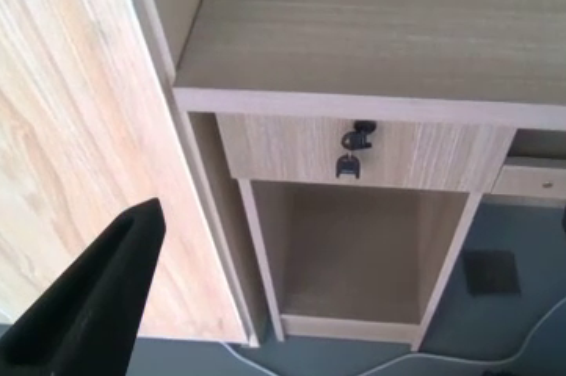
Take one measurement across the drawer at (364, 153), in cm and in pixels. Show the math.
Real span ≈ 29.6 cm
Edges: (225, 147), (502, 159)
Span in pixels = √((502 − 225)² + (159 − 147)²) = 277 px
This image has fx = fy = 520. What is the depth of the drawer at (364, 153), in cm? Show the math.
Distance = focal length × real span ÷ span in pixels = 520 × 29.6 ÷ 277 = 55.6 cm
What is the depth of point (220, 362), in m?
1.077
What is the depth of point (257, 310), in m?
0.994
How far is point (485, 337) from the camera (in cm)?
109.9
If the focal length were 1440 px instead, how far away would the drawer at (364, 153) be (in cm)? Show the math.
Distance = focal length × real span ÷ span in pixels = 1440 × 29.6 ÷ 277 = 153.9 cm
